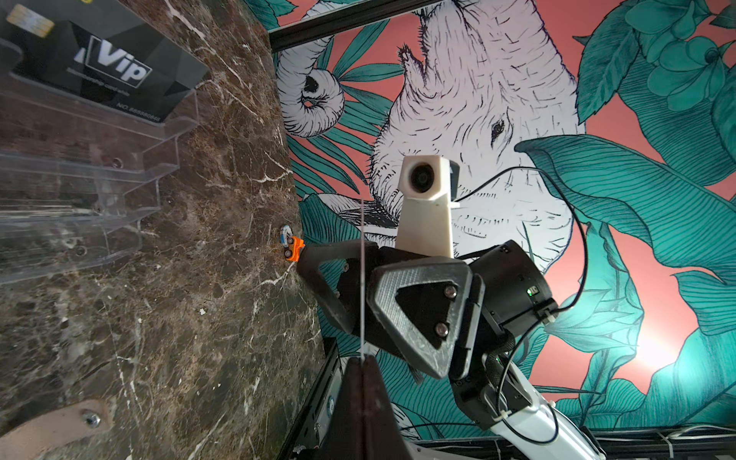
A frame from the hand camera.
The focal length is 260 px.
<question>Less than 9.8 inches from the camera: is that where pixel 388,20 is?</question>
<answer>no</answer>
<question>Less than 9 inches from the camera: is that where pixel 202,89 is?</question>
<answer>no</answer>
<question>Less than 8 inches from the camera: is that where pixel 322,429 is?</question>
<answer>no</answer>
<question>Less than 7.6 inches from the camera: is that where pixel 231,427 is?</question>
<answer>no</answer>
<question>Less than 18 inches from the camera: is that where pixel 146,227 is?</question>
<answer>yes</answer>
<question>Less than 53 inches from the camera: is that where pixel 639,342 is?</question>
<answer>yes</answer>
